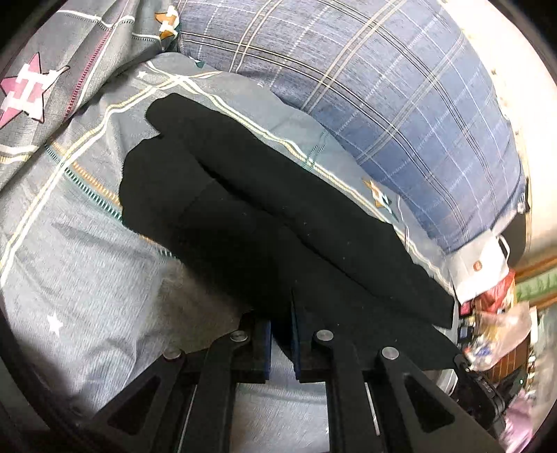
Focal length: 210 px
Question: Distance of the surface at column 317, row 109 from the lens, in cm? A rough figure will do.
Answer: 31 centimeters

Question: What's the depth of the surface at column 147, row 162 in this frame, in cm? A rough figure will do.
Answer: 13 centimeters

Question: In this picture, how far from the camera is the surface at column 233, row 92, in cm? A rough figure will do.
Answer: 21 centimeters

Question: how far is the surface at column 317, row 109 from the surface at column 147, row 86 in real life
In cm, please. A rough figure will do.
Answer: 27 centimeters

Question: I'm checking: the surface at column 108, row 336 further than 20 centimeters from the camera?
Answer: no

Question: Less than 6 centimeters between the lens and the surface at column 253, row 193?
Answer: no

